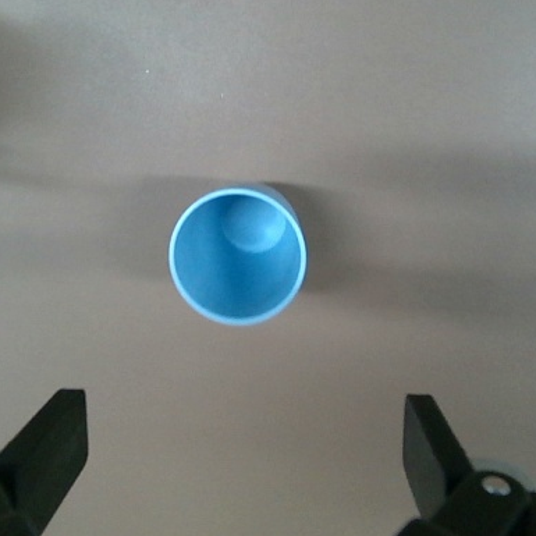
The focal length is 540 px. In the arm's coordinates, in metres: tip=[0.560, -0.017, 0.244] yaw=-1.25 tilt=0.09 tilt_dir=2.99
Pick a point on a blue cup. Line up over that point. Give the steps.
Blue cup: at (237, 241)
Spot straight below the gripper: (278, 253)
Error right in the image ~ -0.032 m
Error up in the image ~ 0.005 m
Image right, in the arm's axes = (cos(yaw), sin(yaw)) = (cos(-1.25), sin(-1.25)) = (0.315, -0.949)
Image up, in the arm's axes = (-sin(yaw), cos(yaw)) = (0.949, 0.315)
Move = error right * image right + error up * image up = -0.032 * (0.315, -0.949) + 0.005 * (0.949, 0.315) = (-0.005, 0.032) m
Goal = tip + move = (0.560, -0.017) + (-0.005, 0.032) = (0.555, 0.015) m
Distance to move = sqrt((-0.005)**2 + 0.032**2) = 0.032 m
Lined up before moving (within 0.02 m)? 0.032 >= 0.02, so no
